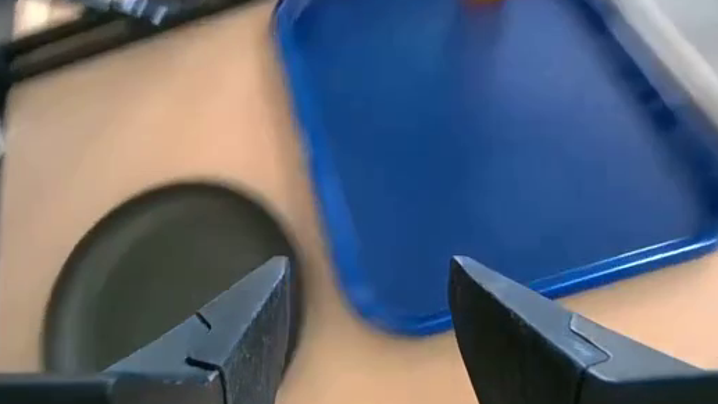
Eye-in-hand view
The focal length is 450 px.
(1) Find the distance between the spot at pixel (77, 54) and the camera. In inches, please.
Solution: About 23.1 in from the camera.
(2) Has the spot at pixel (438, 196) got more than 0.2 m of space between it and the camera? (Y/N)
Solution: Y
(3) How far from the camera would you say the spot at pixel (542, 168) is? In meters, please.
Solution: About 0.442 m.
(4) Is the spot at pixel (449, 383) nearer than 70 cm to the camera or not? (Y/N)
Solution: Y
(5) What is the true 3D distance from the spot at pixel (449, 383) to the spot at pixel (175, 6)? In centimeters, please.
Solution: About 55.8 cm, straight-line.
